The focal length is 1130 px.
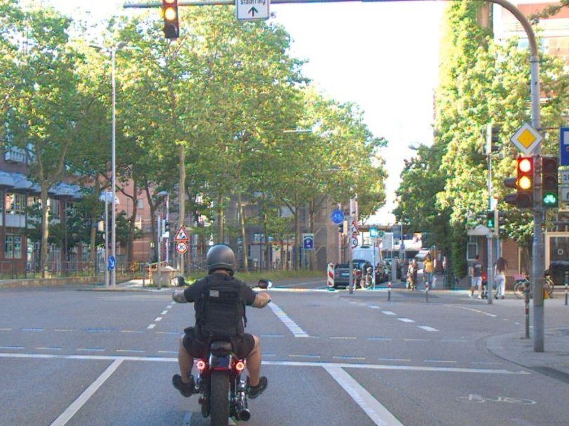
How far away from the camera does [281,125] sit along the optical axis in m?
78.7

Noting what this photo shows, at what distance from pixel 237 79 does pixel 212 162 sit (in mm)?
10887

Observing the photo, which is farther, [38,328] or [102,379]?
[38,328]

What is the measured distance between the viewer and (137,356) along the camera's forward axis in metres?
16.7

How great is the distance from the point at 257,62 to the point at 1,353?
43.6 meters

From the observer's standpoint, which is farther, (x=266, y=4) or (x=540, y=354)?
(x=266, y=4)

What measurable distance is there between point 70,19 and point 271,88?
13161 mm

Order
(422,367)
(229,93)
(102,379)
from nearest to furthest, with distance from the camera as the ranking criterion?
(102,379), (422,367), (229,93)

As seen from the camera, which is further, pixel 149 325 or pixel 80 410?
pixel 149 325

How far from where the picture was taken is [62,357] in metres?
16.7

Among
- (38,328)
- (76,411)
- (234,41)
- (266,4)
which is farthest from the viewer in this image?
(234,41)

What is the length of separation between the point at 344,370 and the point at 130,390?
349cm

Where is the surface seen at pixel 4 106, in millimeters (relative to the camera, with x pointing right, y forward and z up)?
(-15618, 62589, 5662)

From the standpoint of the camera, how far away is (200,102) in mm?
57017

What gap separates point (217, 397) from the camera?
9109 mm

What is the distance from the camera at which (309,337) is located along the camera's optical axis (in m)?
21.0

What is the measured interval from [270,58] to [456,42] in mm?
10302

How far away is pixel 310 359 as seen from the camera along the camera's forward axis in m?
16.5

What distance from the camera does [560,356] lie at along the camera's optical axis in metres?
17.6

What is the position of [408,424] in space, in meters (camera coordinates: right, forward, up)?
(1.13, 10.29, -1.85)

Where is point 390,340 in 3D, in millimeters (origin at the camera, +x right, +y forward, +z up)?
(1887, 20060, -2173)

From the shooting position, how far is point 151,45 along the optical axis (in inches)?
2292

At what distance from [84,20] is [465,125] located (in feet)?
104
